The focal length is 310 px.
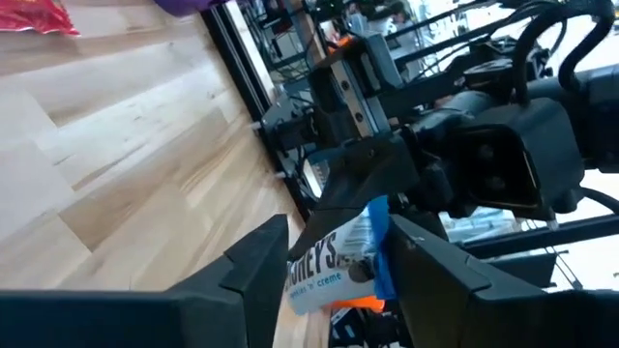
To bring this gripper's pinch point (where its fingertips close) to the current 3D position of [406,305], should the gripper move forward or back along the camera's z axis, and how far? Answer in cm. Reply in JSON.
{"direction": "back", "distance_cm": 2.3}

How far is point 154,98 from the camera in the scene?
1.148ft

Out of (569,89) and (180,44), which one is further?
(180,44)

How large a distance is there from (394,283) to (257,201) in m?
0.43

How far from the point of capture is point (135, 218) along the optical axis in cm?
28.5

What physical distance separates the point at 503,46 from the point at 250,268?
50.6 cm

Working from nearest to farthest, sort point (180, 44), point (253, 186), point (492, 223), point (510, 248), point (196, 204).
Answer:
point (196, 204) → point (180, 44) → point (253, 186) → point (510, 248) → point (492, 223)

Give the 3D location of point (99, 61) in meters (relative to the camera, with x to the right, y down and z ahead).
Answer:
(-0.201, -0.109, 0.293)

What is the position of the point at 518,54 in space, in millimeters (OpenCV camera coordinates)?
(128, -75, 191)

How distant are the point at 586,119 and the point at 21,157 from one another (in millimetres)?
359

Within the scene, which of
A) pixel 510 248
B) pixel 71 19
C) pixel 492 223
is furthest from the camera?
pixel 492 223

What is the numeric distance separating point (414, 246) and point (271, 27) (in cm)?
336.6

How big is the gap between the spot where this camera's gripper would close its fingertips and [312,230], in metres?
0.06

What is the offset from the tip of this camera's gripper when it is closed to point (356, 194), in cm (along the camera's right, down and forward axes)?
(1.4, -0.9, 6.0)

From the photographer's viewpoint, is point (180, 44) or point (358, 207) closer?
point (358, 207)

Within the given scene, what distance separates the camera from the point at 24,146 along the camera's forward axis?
8.53 inches

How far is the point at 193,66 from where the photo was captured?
44.0cm

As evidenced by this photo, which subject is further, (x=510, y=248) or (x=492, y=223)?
(x=492, y=223)

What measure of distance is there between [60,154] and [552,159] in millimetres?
322

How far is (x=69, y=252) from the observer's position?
0.737 ft

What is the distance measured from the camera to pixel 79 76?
0.885 ft

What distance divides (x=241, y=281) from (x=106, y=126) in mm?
288

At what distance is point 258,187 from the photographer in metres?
0.53

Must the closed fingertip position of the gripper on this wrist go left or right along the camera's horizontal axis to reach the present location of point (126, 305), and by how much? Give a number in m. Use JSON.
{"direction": "left", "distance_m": 0.030}

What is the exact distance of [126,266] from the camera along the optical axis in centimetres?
26.3

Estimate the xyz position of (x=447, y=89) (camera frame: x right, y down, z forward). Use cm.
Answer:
(21.6, -13.9, 49.7)

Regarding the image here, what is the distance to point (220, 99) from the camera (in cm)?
48.5
